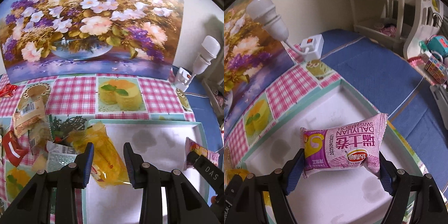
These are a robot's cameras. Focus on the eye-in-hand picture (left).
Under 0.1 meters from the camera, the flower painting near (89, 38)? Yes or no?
No
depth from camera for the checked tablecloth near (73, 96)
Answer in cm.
24.8 centimeters
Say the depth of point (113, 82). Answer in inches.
11.2 inches
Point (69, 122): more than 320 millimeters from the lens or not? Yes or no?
No
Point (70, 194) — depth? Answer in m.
0.045 meters
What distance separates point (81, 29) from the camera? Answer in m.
0.199 meters
